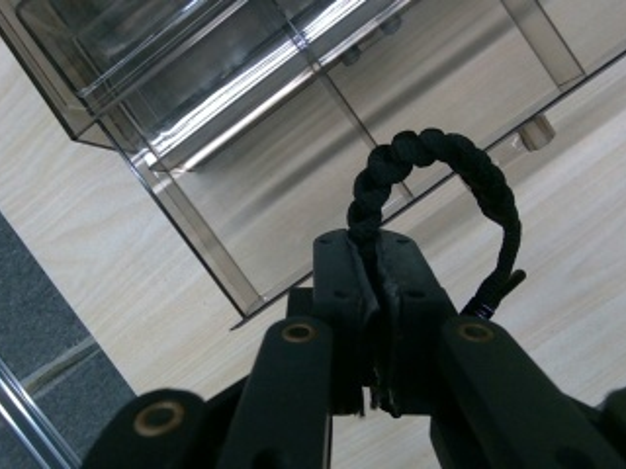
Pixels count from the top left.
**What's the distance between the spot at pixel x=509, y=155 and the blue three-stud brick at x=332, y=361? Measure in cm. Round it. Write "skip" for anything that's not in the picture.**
skip

